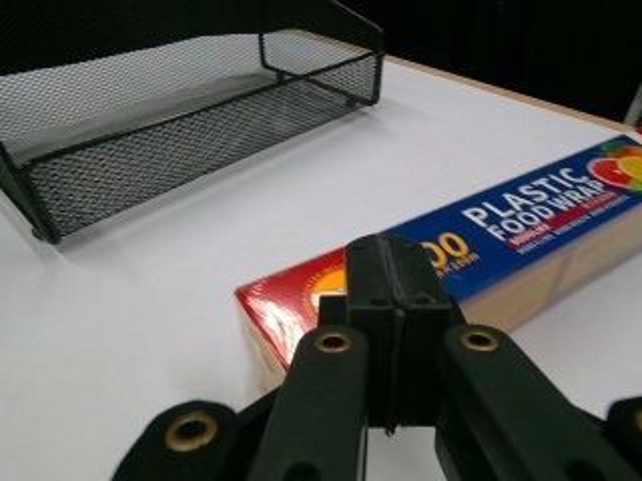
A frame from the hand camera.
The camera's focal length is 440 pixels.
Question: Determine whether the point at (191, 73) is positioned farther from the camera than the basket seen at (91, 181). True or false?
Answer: true

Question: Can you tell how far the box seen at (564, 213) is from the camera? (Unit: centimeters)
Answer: approx. 21 cm

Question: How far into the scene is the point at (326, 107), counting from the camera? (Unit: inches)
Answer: approx. 15 in

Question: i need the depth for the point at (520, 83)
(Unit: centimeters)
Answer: approx. 194 cm

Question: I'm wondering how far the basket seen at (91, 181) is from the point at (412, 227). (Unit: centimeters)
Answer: approx. 19 cm

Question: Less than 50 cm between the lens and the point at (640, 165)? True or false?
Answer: true

